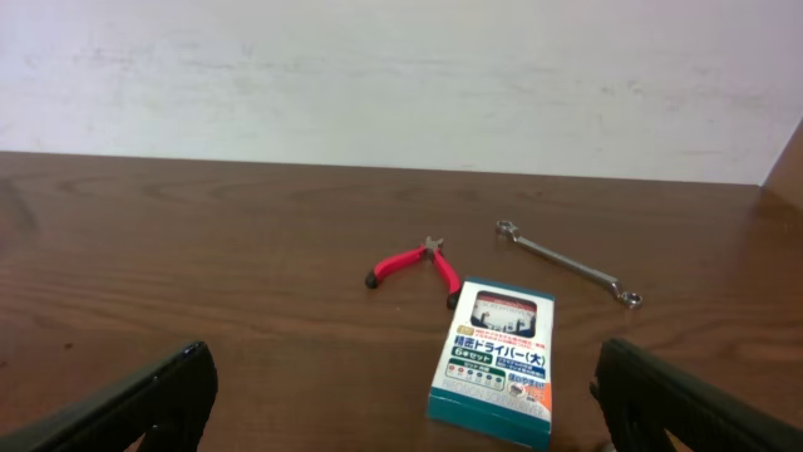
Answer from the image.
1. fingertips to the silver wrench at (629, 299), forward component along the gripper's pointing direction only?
24.1 cm
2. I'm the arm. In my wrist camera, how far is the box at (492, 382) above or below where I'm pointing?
Down by 13.5 cm
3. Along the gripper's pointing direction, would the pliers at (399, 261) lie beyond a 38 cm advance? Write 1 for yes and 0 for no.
0
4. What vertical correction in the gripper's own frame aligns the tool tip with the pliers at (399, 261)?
Down by 13.1 cm
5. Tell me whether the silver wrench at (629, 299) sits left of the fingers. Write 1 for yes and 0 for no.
0
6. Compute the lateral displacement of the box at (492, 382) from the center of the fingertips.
Right by 6.2 cm
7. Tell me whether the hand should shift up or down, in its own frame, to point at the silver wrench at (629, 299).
Down
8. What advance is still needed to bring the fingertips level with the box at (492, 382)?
12.9 cm
